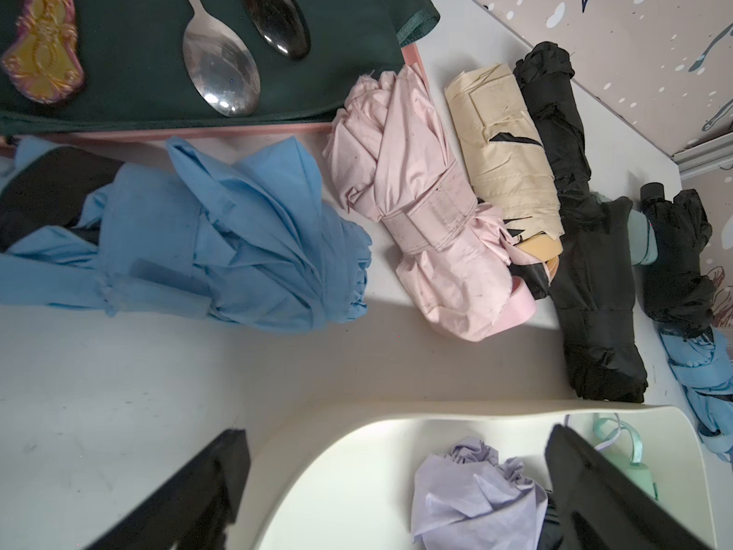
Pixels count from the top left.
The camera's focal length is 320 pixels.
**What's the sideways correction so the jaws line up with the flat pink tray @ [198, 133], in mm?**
It comes to 108 mm left.

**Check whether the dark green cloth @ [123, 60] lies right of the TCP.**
No

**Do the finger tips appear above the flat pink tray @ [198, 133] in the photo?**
No.

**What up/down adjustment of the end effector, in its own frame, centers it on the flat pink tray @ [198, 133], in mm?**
The TCP, moving up or down in the gripper frame to center on the flat pink tray @ [198, 133], needs to go 69 mm up.

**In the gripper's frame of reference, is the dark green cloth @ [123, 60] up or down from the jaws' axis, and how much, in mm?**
The up/down offset of the dark green cloth @ [123, 60] from the tool axis, in the gripper's frame, is 101 mm up.

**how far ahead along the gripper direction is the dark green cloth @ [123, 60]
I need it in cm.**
The dark green cloth @ [123, 60] is 12.5 cm ahead.

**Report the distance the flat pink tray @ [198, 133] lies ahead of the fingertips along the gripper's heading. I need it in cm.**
About 12.0 cm along the axis.

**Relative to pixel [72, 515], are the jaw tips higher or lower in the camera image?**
The jaw tips are higher in the camera image.

